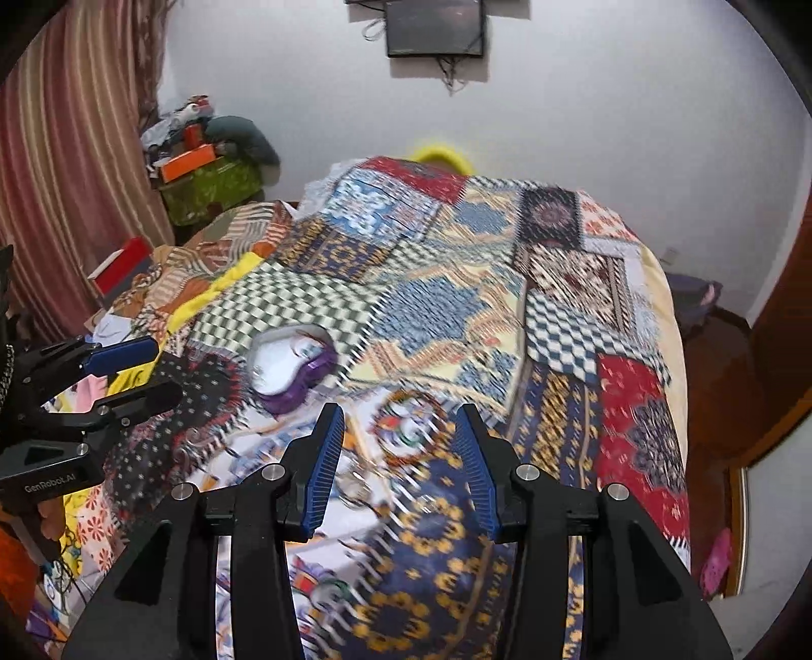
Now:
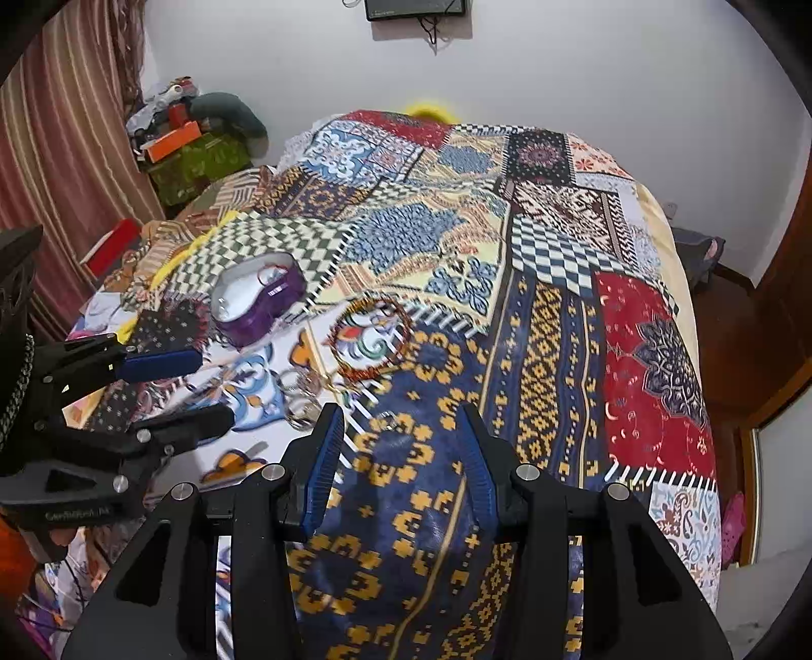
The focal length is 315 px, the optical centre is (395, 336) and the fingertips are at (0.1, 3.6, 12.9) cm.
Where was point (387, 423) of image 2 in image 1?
[427, 505]
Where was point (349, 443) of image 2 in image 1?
[396, 520]
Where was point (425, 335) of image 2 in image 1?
[454, 426]
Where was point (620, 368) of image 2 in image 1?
[613, 448]
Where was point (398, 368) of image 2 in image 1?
[434, 456]
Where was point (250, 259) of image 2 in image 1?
[282, 325]
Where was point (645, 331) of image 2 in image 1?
[638, 414]
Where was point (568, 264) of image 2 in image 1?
[576, 349]
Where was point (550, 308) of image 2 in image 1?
[558, 396]
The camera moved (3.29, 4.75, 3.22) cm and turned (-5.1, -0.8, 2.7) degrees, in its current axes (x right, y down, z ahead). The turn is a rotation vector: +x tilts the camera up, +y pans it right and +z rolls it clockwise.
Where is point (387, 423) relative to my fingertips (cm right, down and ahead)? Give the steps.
Match in image 1: (427, 505)
Lens distortion: too large to triangulate
Depth by eye ≈ 16.4 cm
Right of the camera ≈ -0.4 cm
Down from the camera ≈ 4.7 cm
Offset = (right, down, depth) - fingertips = (-0.4, 4.7, 16.4) - (0.1, 3.6, 12.9) = (-0.5, 1.1, 3.5) cm
Is that point where the fingertips would close? no
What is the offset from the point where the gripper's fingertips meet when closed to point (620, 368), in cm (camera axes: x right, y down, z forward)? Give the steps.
Match in image 1: (613, 448)
Lens distortion: too large to triangulate
Depth by eye ≈ 19.4 cm
Right of the camera ≈ 17.2 cm
Down from the camera ≈ 2.5 cm
Offset = (right, down, depth) - fingertips = (17.2, 2.5, 19.4) - (0.1, 3.6, 12.9) = (17.1, -1.1, 6.5) cm
Is that point where the fingertips would close? no
